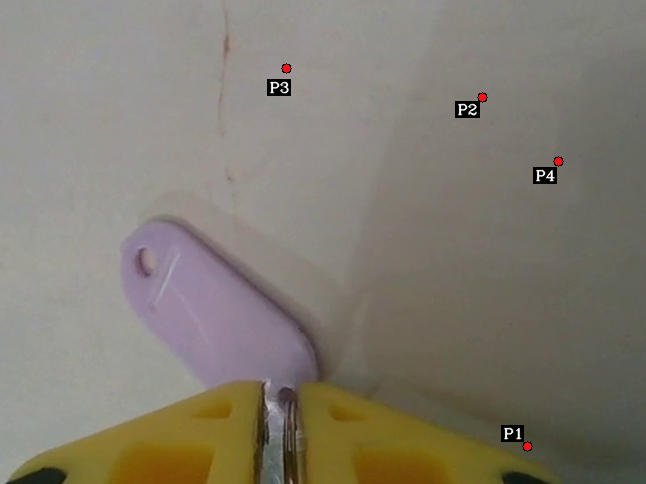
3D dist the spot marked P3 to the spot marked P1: 6.8 cm
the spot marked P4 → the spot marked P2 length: 1.3 cm
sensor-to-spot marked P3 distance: 9.4 cm
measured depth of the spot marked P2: 8.1 cm
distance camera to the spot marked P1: 8.7 cm
